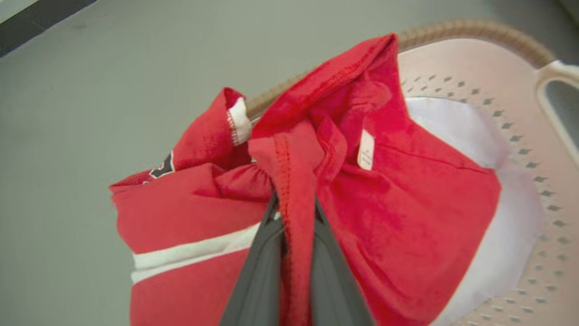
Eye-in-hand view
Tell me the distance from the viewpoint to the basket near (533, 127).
The distance from the camera to the basket near (533, 127) comes out to 5.9 inches.

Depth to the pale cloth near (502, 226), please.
The estimated depth of the pale cloth near (502, 226) from the camera is 7.0 inches.

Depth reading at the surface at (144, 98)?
The camera sees the surface at (144, 98) at a depth of 12.8 inches.

